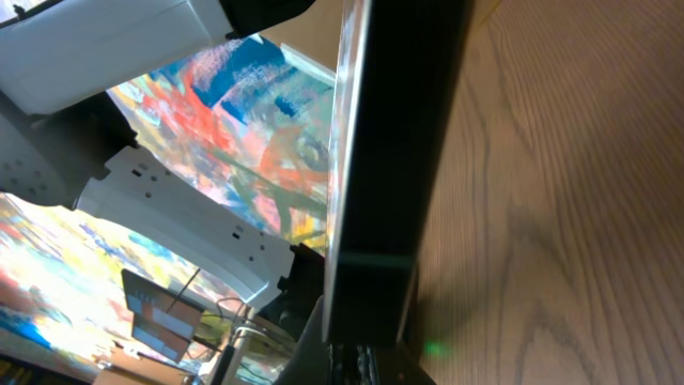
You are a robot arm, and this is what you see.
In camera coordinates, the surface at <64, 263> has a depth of 82 inches.
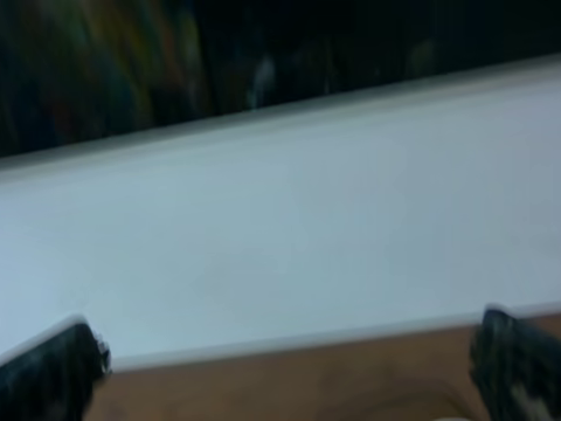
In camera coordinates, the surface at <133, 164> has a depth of 22 inches.
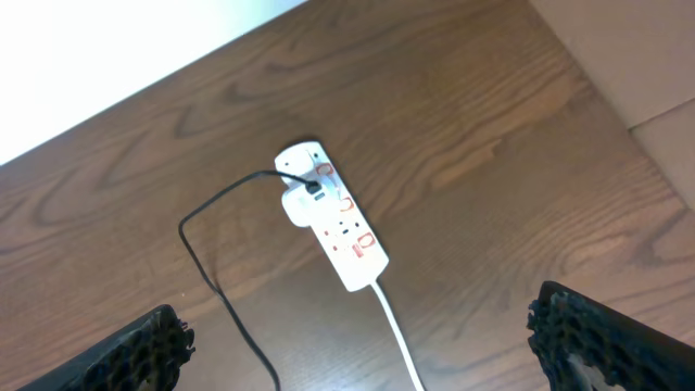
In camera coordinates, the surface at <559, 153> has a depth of 19 inches.
